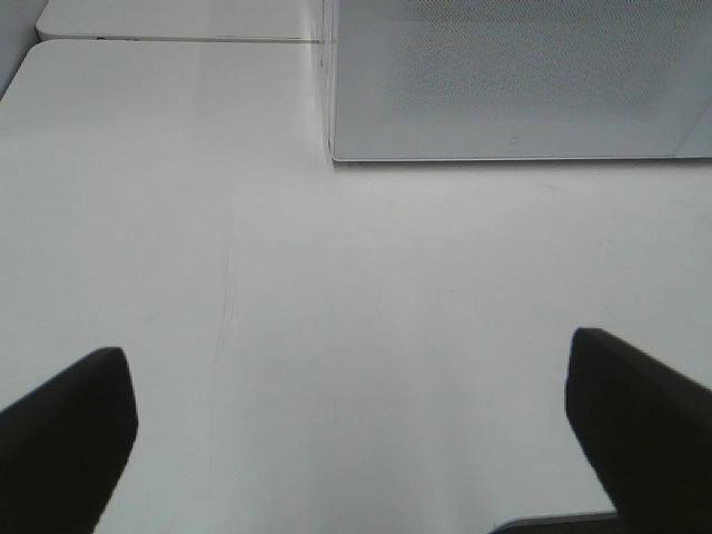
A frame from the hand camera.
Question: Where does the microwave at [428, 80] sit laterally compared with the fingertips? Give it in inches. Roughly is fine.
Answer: Right 3 in

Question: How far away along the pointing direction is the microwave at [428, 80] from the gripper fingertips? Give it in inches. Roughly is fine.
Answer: 16 in

